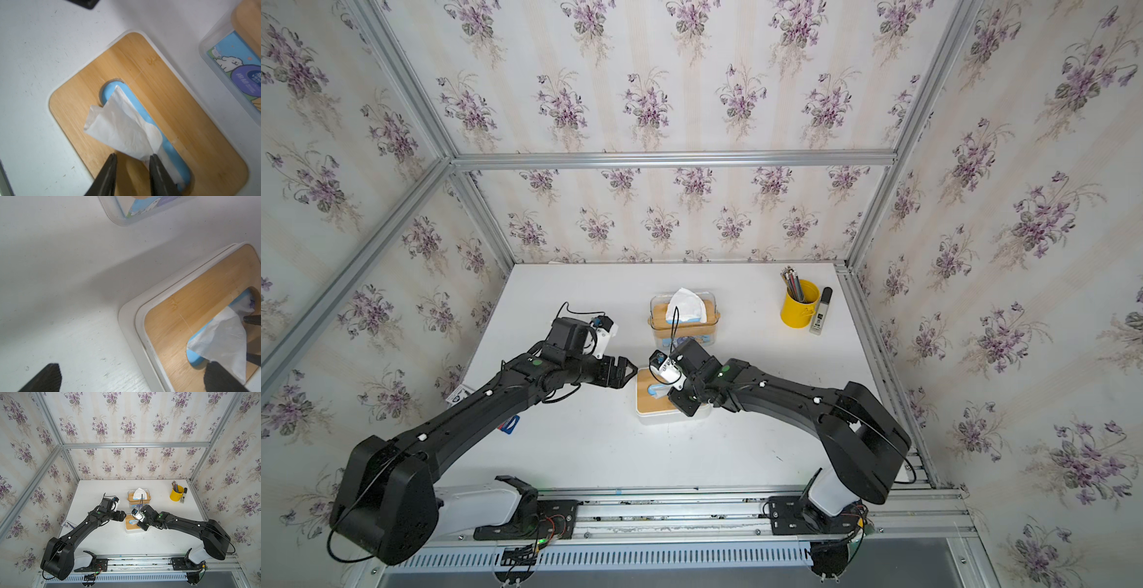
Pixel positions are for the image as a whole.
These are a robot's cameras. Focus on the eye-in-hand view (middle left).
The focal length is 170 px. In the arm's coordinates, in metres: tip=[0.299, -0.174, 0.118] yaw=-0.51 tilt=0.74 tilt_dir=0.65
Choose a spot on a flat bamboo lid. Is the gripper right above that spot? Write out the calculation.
Flat bamboo lid: at (194, 296)
Where the gripper would land: (102, 340)
Gap right in the picture ≈ 0.076 m
Gap up in the picture ≈ 0.044 m
Picture right, in the arm's axes = (cos(yaw), sin(yaw)) = (cos(-0.51), sin(-0.51)) = (0.873, -0.488)
Picture up, in the arm's axes = (-sin(yaw), cos(yaw)) = (0.488, 0.873)
Move = gap right · picture right + gap up · picture up = 0.076 · (0.873, -0.488) + 0.044 · (0.488, 0.873) = (0.088, 0.001) m
Goal = tip + move = (0.299, -0.174) + (0.088, 0.001) = (0.387, -0.173) m
Length of the move = √(0.088² + 0.001²) = 0.088 m
Lined up (within 0.02 m)? 0.088 ≥ 0.02, so no
